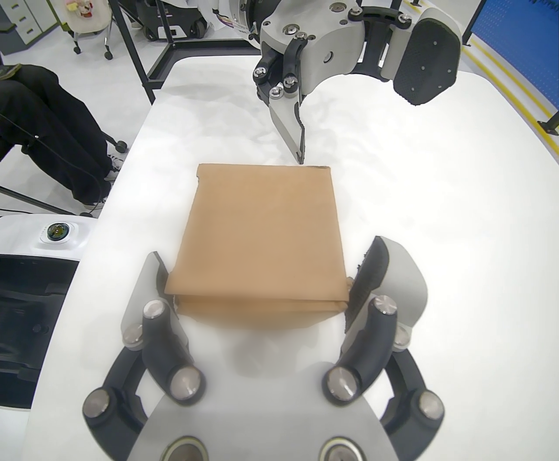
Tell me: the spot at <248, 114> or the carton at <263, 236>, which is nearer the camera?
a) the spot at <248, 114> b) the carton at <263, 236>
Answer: b
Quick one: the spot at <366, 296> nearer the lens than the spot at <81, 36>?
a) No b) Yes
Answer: b
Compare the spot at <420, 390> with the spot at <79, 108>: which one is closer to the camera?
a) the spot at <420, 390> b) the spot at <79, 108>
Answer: a
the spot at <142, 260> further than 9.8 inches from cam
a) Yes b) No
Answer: b
